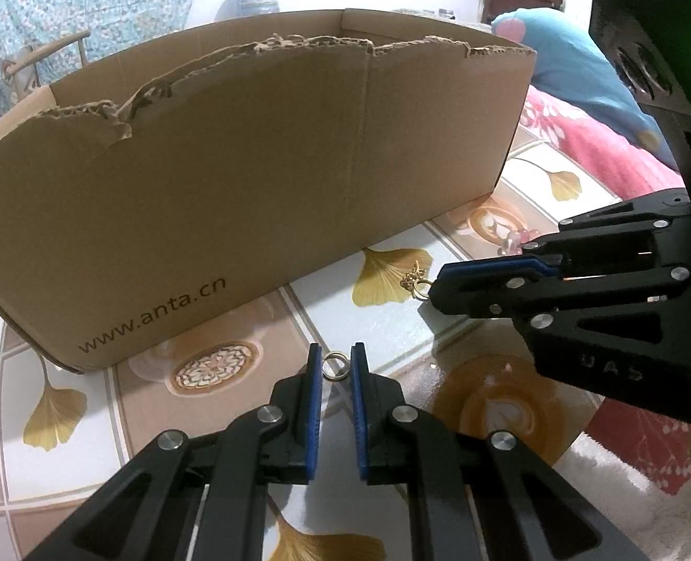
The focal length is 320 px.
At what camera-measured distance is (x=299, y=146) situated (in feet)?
0.33

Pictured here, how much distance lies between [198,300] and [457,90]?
14.9 cm

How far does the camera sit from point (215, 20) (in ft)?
3.96

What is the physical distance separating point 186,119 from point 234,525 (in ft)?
0.32

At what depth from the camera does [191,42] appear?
7.64 inches

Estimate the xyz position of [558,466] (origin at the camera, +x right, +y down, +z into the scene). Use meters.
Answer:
(0.091, 0.079, 0.097)

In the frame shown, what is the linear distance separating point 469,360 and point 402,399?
0.06 metres

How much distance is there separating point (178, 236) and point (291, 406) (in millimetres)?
67

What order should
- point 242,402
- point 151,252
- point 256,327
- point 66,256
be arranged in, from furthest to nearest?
point 256,327, point 242,402, point 151,252, point 66,256

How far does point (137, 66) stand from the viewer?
0.18 metres

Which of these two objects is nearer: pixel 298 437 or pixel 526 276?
pixel 298 437

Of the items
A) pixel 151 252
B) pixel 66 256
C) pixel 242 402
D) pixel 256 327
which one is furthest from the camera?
pixel 256 327

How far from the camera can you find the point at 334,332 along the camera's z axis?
139mm

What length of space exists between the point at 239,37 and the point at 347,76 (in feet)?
0.71

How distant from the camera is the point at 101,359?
4.40 inches

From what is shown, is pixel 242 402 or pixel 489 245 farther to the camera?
pixel 489 245

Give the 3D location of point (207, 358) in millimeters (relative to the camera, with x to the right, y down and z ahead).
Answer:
(-60, 34, 127)

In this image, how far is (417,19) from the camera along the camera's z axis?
18.7cm

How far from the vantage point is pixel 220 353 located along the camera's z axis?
0.13 m

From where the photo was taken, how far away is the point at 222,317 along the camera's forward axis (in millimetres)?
141

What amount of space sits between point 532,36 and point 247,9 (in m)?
1.48

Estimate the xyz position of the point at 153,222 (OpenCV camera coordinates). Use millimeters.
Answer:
(-61, -18, 88)
